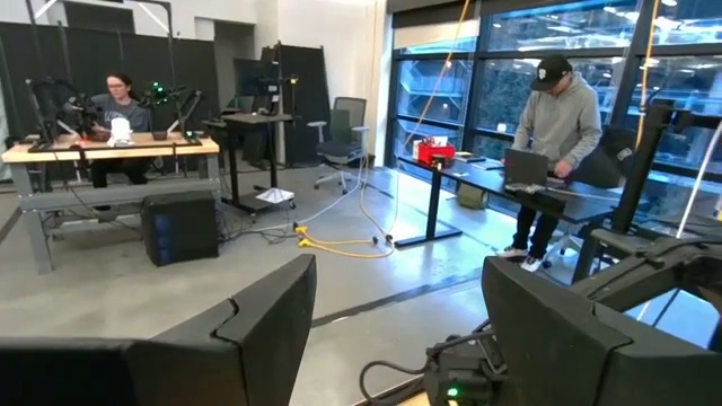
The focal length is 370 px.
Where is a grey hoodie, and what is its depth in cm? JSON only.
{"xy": [560, 120], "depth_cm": 231.5}
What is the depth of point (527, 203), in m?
2.07
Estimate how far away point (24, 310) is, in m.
2.10
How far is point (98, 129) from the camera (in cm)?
262.4
